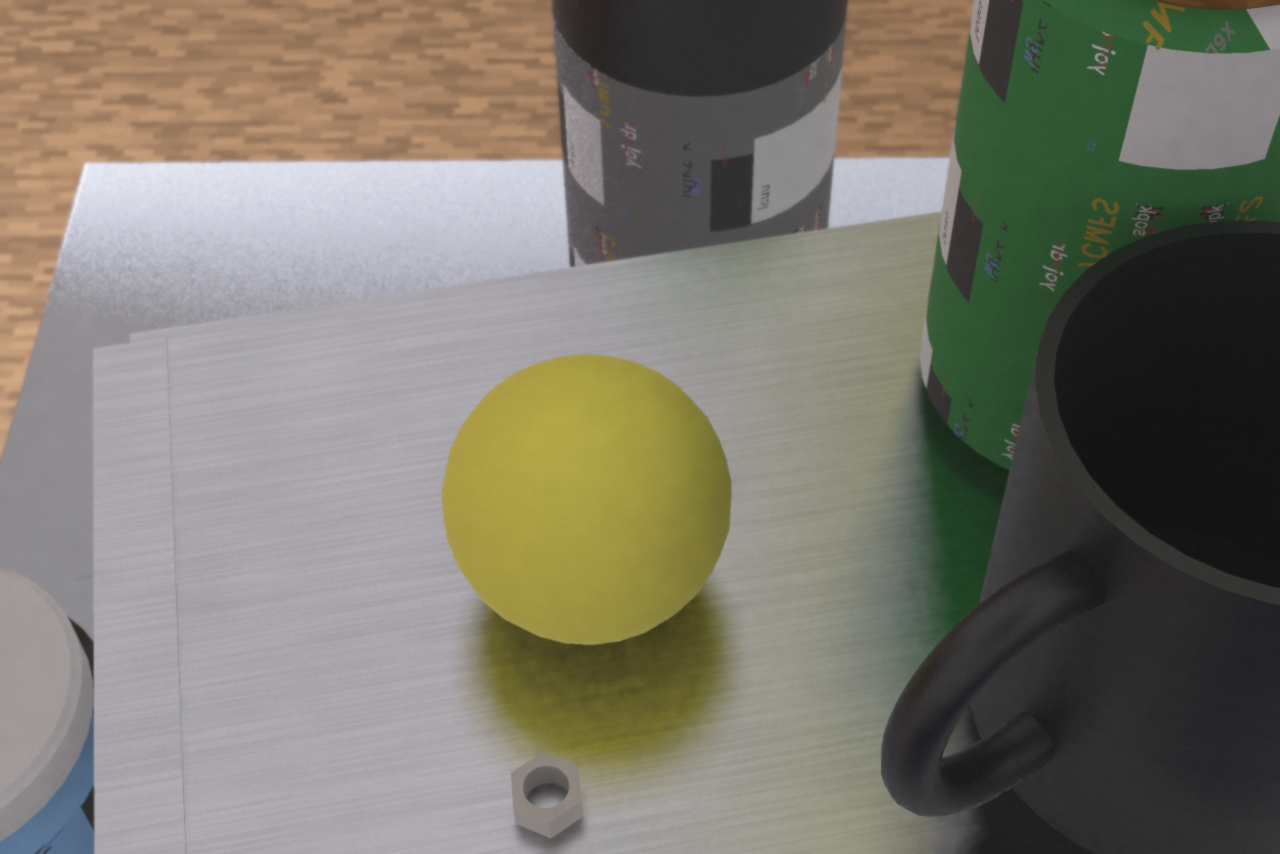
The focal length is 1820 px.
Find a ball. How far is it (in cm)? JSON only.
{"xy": [586, 499], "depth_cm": 32.9}
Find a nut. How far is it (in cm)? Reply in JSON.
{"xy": [537, 776], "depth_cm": 34.8}
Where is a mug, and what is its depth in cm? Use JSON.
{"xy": [1150, 621], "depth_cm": 28.3}
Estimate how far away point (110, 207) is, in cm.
71.4
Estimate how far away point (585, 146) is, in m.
0.553
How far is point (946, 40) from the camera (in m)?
1.797
